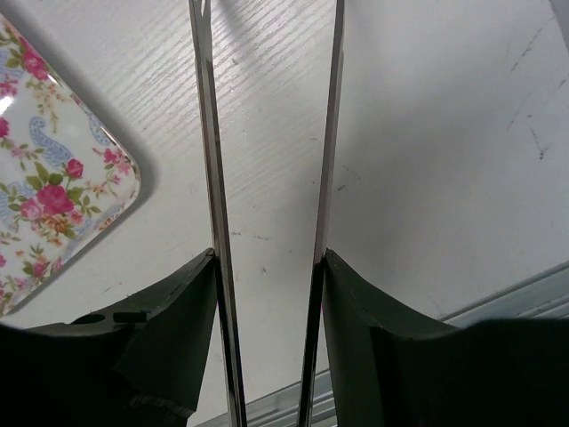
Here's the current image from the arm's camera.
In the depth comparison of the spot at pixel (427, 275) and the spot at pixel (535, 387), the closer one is the spot at pixel (535, 387).
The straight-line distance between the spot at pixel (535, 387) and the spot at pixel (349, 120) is 199 mm.
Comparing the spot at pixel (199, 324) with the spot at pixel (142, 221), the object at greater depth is the spot at pixel (142, 221).
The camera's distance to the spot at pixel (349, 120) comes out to 213 mm.
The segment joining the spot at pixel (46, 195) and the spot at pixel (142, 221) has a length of 69 mm.
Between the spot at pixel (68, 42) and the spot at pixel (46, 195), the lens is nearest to the spot at pixel (68, 42).
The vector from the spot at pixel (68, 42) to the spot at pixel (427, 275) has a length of 279 mm.
